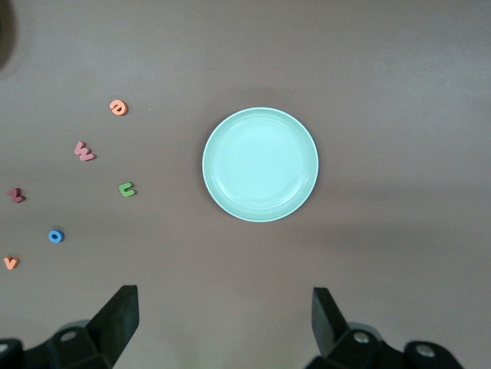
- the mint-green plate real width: 197 mm
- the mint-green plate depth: 523 mm
